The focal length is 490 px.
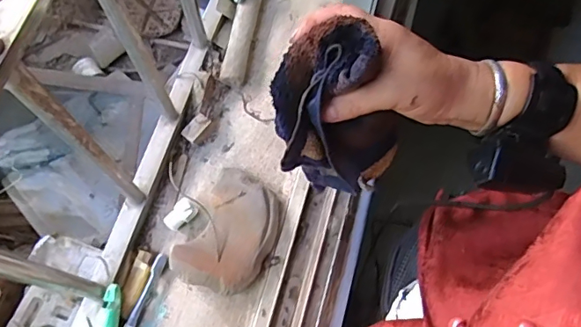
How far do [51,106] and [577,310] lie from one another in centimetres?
36.3

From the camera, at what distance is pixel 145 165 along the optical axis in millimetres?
623

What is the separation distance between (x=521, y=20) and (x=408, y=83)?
1492 millimetres

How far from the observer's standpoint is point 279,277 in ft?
1.86

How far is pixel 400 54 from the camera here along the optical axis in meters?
0.34

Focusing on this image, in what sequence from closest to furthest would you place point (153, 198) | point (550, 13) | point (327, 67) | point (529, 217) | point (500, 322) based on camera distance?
point (500, 322)
point (327, 67)
point (529, 217)
point (153, 198)
point (550, 13)

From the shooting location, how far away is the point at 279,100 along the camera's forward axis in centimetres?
38.8

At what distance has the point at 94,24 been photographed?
2.43 m

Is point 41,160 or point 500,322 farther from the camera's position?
point 41,160

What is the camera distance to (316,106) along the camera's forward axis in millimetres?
344

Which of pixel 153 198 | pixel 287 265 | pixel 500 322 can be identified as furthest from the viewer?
pixel 153 198

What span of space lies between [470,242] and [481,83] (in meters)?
0.14

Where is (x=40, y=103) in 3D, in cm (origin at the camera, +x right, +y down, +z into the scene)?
(-18.4, -4.5, 36.5)

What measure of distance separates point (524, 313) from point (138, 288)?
0.47 meters

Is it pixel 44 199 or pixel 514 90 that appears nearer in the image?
pixel 514 90

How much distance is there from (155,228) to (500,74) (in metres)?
0.44

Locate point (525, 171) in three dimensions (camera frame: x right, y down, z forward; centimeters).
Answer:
(17.4, 0.6, 36.5)

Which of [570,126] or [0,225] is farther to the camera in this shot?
[0,225]

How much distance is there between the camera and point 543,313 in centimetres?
22.2

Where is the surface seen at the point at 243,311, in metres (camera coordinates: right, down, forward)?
(-0.054, 0.169, 0.562)

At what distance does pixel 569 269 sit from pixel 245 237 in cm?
38.3

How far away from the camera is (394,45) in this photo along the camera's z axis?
34.8cm

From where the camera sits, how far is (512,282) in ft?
0.80
